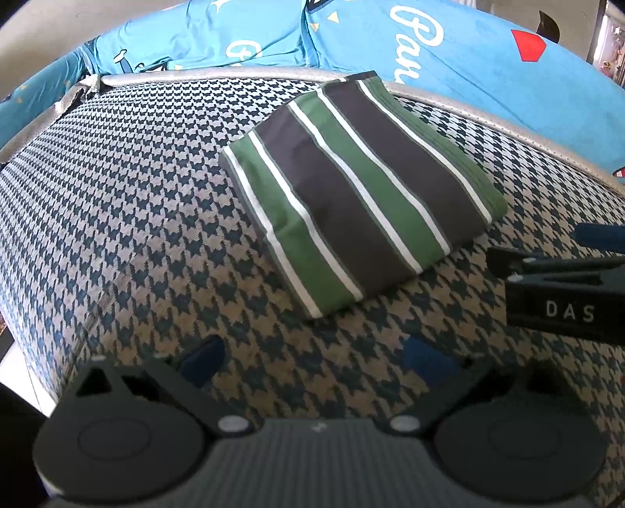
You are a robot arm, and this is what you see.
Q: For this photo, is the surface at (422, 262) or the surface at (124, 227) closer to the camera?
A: surface at (422, 262)
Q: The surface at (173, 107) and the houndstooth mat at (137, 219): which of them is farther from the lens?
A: surface at (173, 107)
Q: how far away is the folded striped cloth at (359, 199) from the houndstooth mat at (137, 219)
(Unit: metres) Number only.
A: 0.208
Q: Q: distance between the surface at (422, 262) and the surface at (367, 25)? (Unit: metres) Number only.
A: 0.382
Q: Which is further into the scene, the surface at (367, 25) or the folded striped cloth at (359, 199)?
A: surface at (367, 25)
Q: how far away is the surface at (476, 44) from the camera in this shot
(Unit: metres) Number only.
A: 0.277
